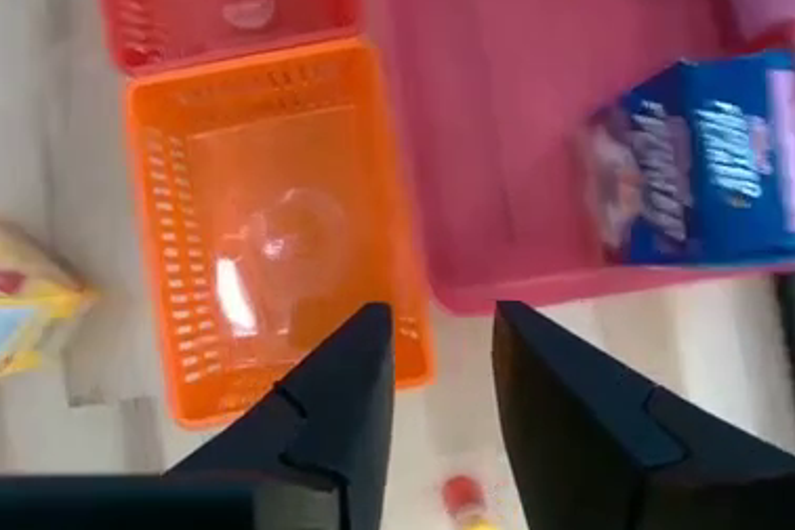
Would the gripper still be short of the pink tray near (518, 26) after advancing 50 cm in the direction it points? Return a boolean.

False

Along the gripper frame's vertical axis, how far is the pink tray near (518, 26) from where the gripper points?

The gripper's vertical error to the pink tray near (518, 26), expressed in its own frame, is 2.7 cm up.

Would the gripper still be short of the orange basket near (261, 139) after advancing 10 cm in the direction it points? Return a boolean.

True

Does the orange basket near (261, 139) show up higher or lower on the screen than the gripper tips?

In the camera image, the orange basket near (261, 139) appears higher than the gripper tips.

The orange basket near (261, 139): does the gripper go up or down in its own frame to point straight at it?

In the gripper's own frame, the vertical direction toward the orange basket near (261, 139) is down.

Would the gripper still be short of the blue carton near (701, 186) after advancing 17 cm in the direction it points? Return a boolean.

False

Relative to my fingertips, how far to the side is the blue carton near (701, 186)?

To line the gripper up with the blue carton near (701, 186), it needs to move 9.1 cm to the right.

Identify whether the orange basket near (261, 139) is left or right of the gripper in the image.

Relative to the gripper, the orange basket near (261, 139) is on the left.

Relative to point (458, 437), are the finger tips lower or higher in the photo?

In the photo, the finger tips appear higher than point (458, 437).

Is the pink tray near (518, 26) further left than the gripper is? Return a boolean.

False

